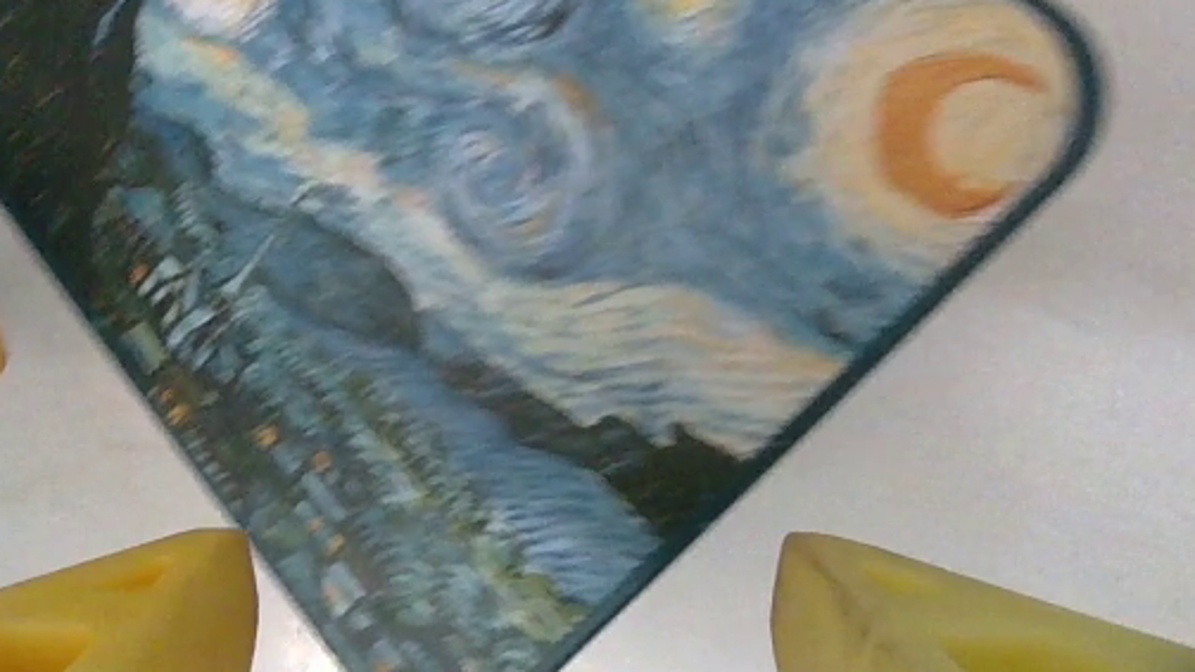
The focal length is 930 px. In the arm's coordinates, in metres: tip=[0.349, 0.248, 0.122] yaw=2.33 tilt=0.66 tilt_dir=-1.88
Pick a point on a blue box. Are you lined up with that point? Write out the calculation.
Blue box: pixel (507, 200)
Spot straight below the gripper: (594, 524)
Gap right in the image: about -0.011 m
Gap up in the image: about 0.044 m
Image right, in the arm's axes = (cos(yaw), sin(yaw)) = (cos(2.33), sin(2.33)) = (-0.688, 0.725)
Image up, in the arm's axes = (-sin(yaw), cos(yaw)) = (-0.725, -0.688)
Move = gap right * image right + gap up * image up = -0.011 * (-0.688, 0.725) + 0.044 * (-0.725, -0.688) = (-0.024, -0.038) m
Goal = tip + move = (0.349, 0.248) + (-0.024, -0.038) = (0.325, 0.210) m
Distance to move = sqrt((-0.024)^2 + (-0.038)^2) = 0.045 m
Lined up (within 0.02 m)? 0.045 >= 0.02, so no
